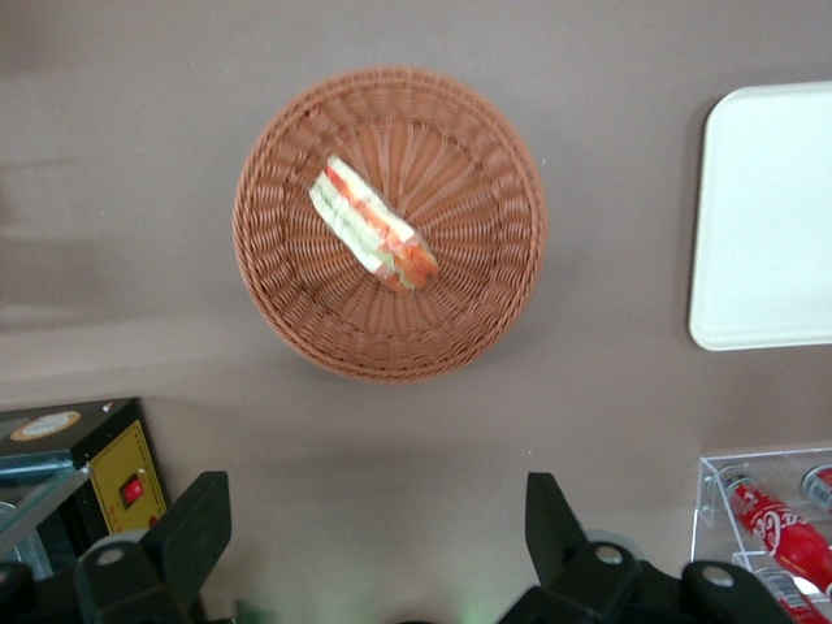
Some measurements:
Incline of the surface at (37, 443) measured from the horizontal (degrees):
89
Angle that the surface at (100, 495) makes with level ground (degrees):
90
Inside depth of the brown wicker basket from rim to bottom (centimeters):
4.5
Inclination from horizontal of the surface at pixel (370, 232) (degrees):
44
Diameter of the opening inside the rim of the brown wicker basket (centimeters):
27.3
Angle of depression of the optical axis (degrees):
75
